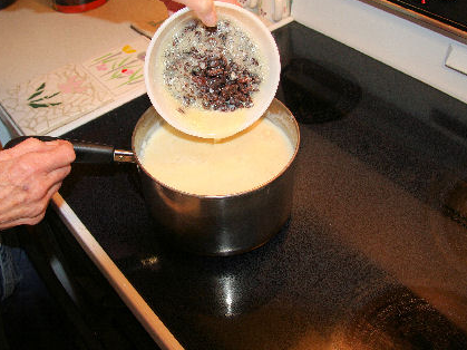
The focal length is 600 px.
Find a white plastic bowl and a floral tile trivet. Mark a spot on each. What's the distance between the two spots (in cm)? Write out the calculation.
White plastic bowl: pixel (212, 117), depth ≈ 71.0 cm
Floral tile trivet: pixel (54, 99), depth ≈ 91.4 cm
Gap across the image ≈ 23.7 cm
Depth gap = 91.4 - 71.0 = 20.4 cm
Distance = sqrt(gap across the image^2 + depth gap^2) = sqrt(23.7^2 + 20.4^2) = 31.3 cm
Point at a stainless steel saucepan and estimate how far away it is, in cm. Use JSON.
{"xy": [206, 211], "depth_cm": 61.7}
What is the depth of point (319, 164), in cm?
76.9
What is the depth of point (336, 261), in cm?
66.1
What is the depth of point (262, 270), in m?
0.66
